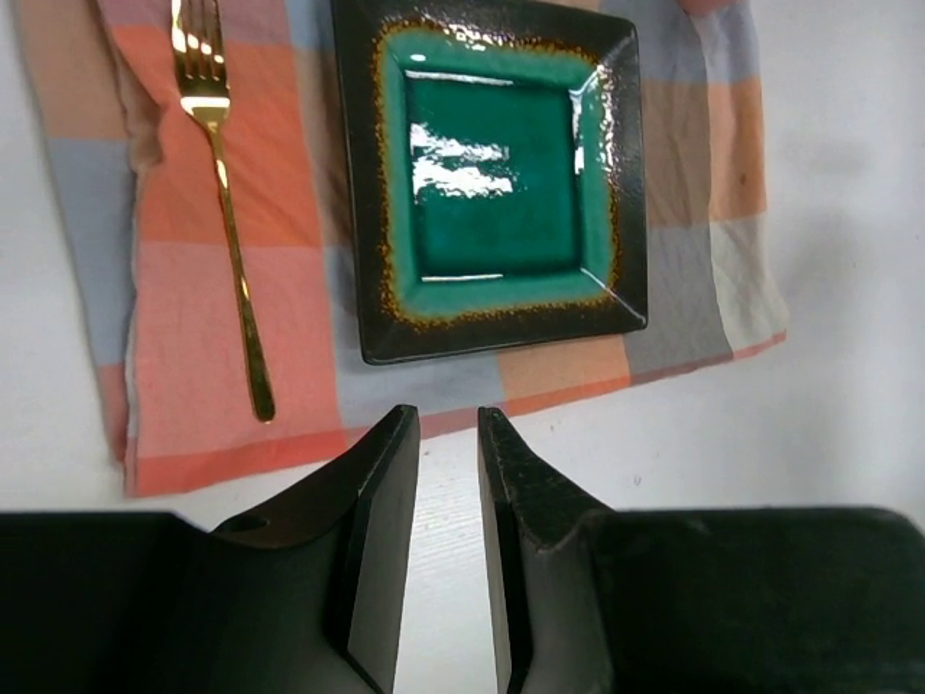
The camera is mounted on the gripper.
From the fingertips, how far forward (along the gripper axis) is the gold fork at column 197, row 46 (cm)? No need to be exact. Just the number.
20
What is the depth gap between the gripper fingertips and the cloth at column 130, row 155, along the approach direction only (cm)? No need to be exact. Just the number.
16
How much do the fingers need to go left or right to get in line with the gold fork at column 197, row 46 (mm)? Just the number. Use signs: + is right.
-122
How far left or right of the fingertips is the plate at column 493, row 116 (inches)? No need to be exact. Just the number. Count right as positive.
1
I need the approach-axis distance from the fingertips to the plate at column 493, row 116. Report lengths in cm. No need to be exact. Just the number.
25
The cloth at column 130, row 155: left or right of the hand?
left
